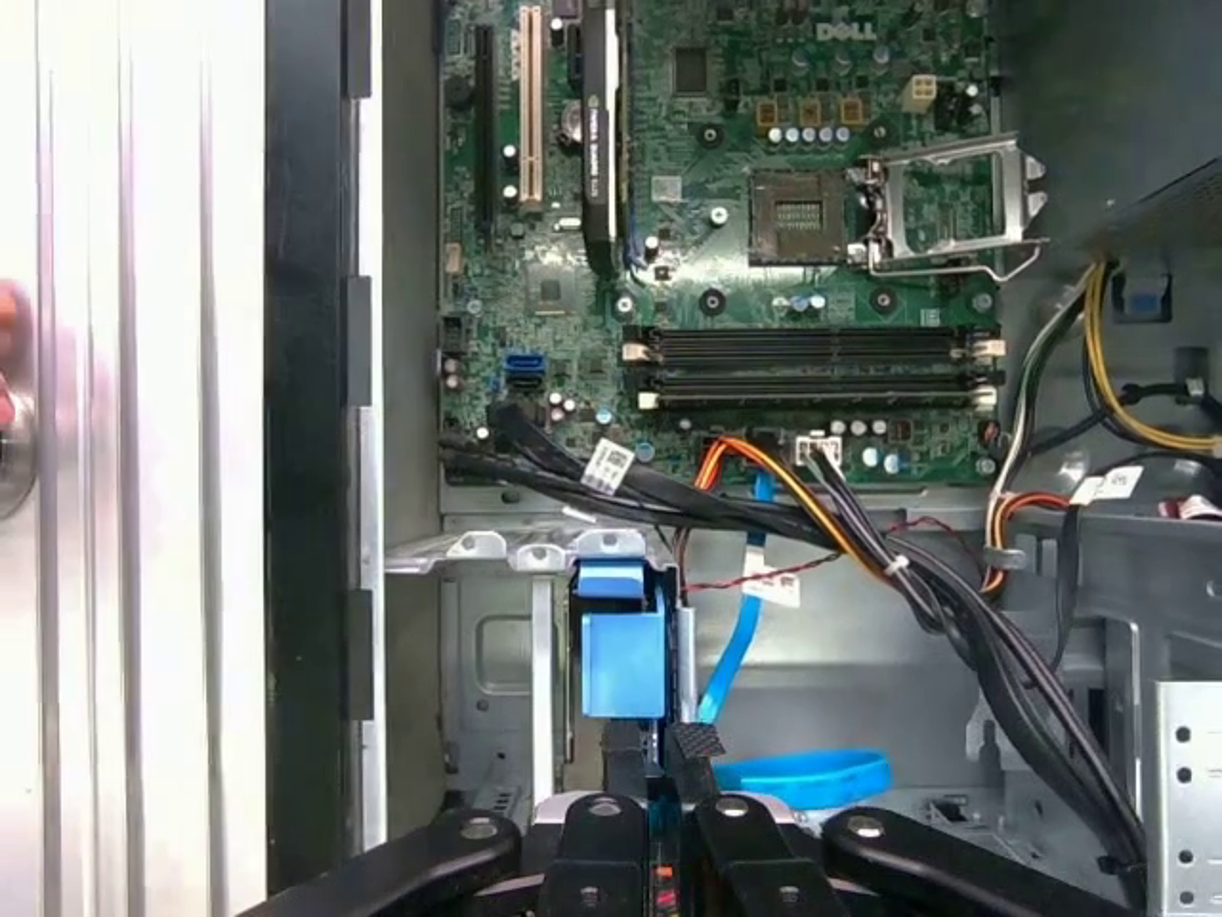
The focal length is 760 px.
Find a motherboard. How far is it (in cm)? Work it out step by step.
Position in the image: (673, 214)
Edge pixels: (443, 241), (959, 241)
Span in the image = 959 - 443 = 516 px
Actual span ≈ 22.2 cm
Depth = focal length × actual span / span in the image = 760 × 22.2 / 516 = 32.7 cm
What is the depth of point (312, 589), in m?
0.18
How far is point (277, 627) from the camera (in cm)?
17.8
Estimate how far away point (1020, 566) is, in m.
0.30
